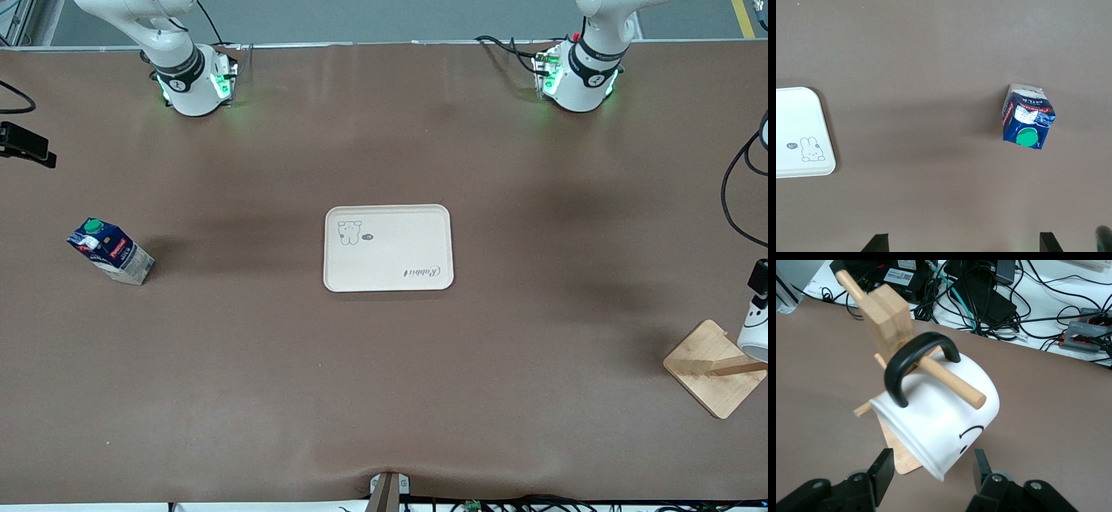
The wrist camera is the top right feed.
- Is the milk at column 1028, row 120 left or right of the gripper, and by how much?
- right: 85 mm
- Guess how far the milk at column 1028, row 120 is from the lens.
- 394 mm
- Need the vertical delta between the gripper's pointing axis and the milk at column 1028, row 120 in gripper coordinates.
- up: 68 mm
